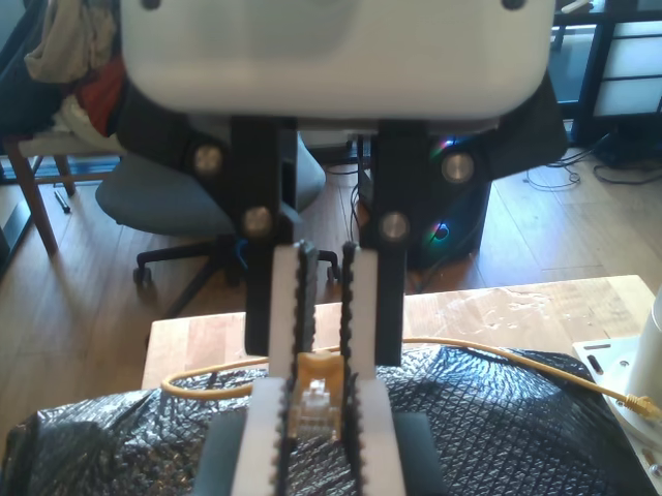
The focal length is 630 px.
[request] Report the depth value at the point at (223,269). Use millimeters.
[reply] 1772 millimeters.
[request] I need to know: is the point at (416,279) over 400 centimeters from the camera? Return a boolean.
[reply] False
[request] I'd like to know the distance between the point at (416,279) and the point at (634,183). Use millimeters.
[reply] 1026 millimeters.
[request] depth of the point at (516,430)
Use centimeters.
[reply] 51.9 centimeters.
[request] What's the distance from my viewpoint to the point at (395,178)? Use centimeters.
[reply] 13.6 centimeters.
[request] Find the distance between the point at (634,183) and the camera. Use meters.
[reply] 2.333 meters.
